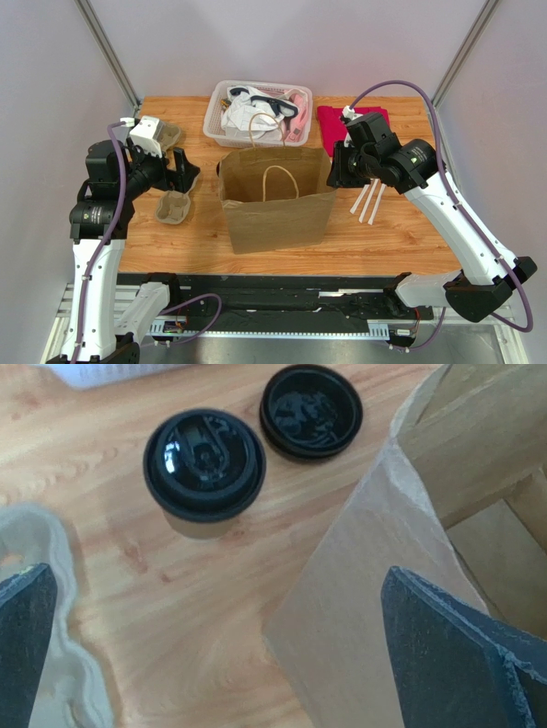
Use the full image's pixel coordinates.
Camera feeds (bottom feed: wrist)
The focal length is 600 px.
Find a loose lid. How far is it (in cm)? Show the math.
Location: (311, 412)
Opposite edges: (259, 412), (362, 412)
Apparent size = 362 − 259 = 103 px
Real size ≈ 9.2 cm
Depth = focal length × real size ÷ apparent size = 600 × 9.2 ÷ 103 = 53.6 cm
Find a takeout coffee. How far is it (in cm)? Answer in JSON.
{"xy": [204, 462], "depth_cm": 42.2}
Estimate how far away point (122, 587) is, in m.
0.490
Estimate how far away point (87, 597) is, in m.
0.485
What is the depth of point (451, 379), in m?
0.242
